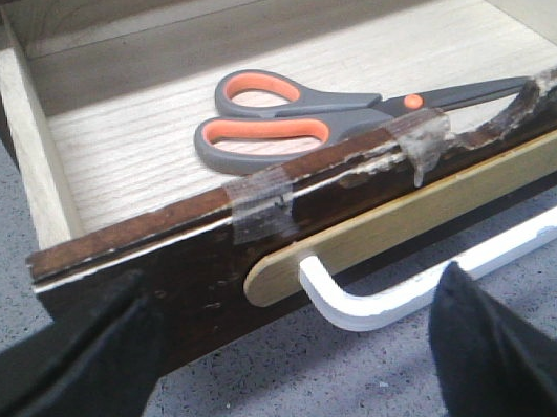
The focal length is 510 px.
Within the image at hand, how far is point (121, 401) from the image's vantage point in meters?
0.096

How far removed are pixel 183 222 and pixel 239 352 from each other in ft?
0.641

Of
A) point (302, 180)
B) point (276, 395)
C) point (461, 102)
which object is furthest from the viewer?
point (276, 395)

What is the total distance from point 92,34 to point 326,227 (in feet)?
0.797

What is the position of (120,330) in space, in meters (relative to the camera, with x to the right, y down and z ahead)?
(-0.028, 0.022, 0.095)

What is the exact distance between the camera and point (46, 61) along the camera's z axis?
326 millimetres

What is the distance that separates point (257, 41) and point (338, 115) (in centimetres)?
10.3

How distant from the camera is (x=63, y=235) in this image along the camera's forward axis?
164 mm

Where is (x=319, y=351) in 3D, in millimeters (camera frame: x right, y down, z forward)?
(25, 87, 317)

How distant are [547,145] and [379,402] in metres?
0.173

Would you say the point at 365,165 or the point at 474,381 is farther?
the point at 365,165

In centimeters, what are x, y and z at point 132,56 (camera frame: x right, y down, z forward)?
(-9.3, -9.7, 33.0)

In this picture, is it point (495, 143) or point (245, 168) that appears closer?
point (495, 143)

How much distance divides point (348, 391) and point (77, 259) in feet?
0.689

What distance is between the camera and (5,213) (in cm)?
41.2

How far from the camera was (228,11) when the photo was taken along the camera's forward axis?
362 mm

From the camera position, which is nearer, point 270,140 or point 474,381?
point 474,381

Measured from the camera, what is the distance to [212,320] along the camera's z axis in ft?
0.600

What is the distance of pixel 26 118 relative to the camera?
204mm

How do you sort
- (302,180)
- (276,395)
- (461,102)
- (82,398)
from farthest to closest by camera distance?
(276,395)
(461,102)
(302,180)
(82,398)

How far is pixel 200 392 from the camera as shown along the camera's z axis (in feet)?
1.001

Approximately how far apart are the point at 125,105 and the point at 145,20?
0.270 ft

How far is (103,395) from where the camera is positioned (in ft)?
0.293
